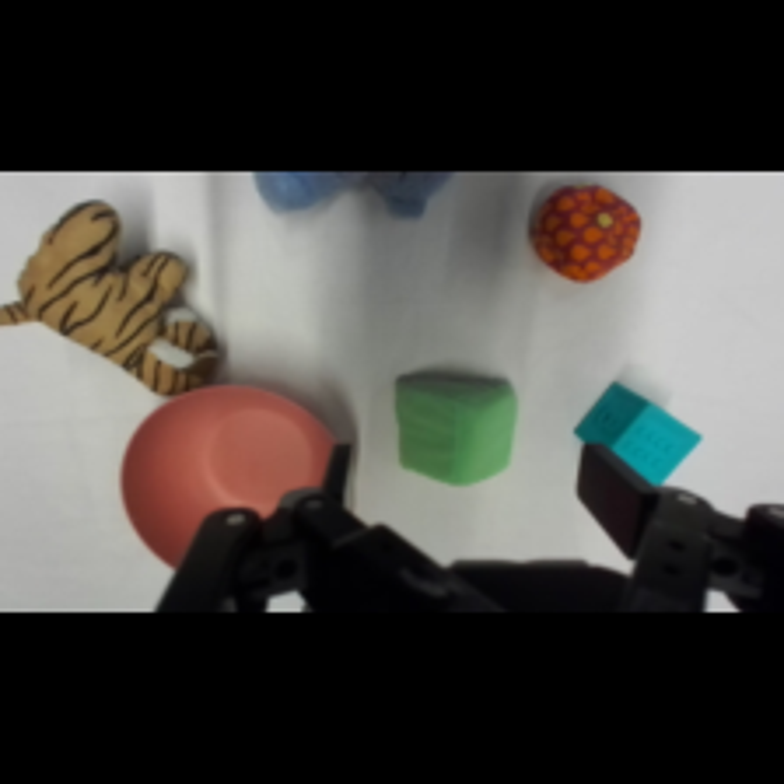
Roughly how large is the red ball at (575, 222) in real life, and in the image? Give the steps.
Actual size ≈ 6.5 cm
Opposite edges: (549, 196), (618, 265)
Size in pixels = √((618 − 549)² + (265 − 196)²) = 98 px
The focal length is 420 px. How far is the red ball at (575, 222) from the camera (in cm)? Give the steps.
Distance = focal length × actual size / size in pixels = 420 × 6.5 / 98 = 27.9 cm
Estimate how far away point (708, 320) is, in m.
0.344
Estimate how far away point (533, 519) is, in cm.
39.5
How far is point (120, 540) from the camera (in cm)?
39.1
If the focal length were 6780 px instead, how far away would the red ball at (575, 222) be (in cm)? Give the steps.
Distance = focal length × actual size / size in pixels = 6780 × 6.5 / 98 = 449.7 cm
